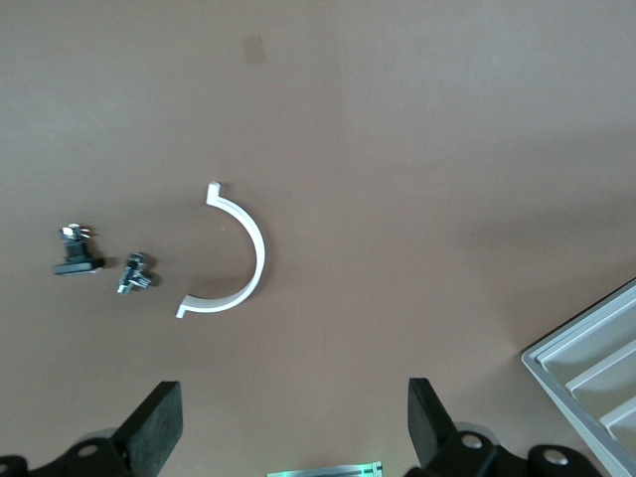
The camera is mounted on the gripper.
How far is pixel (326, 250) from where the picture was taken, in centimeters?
The depth is 52 cm.
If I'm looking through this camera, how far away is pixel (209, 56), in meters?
About 0.45 m from the camera.
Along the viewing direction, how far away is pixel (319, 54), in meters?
Pixel (319, 54) sits about 0.45 m away.
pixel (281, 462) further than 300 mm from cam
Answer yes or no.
yes
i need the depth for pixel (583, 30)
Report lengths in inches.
It's roughly 18 in from the lens.
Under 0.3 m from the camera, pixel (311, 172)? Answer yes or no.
no
